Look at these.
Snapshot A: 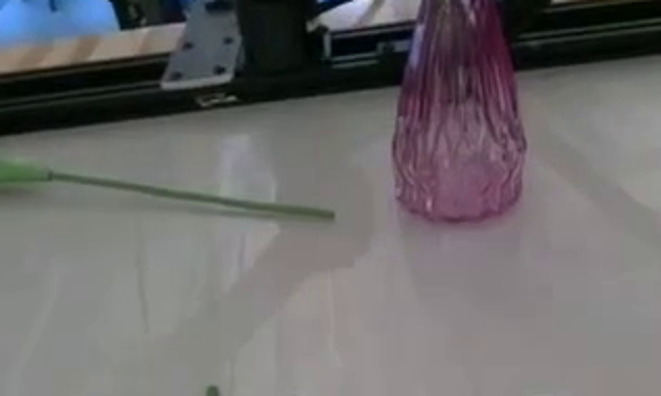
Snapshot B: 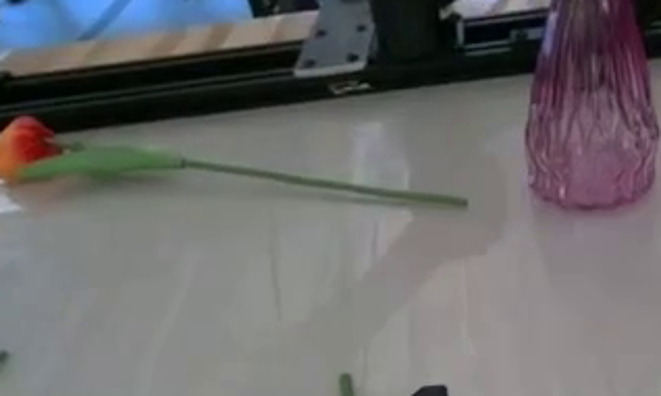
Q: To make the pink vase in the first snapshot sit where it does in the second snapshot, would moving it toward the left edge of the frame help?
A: no
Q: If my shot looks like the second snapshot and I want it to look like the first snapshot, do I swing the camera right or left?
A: right
